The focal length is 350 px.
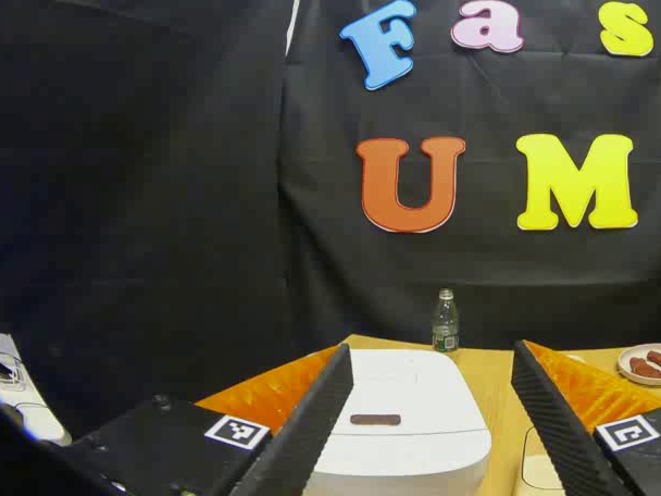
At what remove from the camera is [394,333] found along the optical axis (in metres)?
1.00

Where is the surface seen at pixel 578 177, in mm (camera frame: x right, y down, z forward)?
(651, -201, 726)

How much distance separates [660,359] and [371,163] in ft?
3.23

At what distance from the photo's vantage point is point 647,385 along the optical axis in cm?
42.5

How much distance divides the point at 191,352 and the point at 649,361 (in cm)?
115.2

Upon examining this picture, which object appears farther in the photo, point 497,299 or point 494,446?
point 497,299

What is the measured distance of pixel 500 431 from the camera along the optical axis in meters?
0.47

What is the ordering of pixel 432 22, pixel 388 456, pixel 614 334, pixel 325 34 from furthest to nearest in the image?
1. pixel 325 34
2. pixel 432 22
3. pixel 614 334
4. pixel 388 456

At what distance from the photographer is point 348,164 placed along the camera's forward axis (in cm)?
102.0

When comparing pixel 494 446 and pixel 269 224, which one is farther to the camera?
pixel 269 224

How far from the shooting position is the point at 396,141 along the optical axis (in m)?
0.95

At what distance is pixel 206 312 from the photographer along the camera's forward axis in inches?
36.68

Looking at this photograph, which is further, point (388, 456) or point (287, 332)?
point (287, 332)

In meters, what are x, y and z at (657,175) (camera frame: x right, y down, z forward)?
(0.857, -0.194, 0.597)

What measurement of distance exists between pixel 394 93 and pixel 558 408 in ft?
3.44

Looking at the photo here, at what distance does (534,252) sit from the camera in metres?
0.80

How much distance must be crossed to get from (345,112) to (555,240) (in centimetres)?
76.6

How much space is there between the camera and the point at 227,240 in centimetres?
97.2

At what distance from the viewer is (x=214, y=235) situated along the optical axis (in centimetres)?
93.9

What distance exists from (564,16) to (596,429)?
119.0 centimetres

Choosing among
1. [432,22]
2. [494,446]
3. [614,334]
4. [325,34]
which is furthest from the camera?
[325,34]

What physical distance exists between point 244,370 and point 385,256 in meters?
0.61

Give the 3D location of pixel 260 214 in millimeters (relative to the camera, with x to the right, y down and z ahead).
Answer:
(-218, -106, 1044)
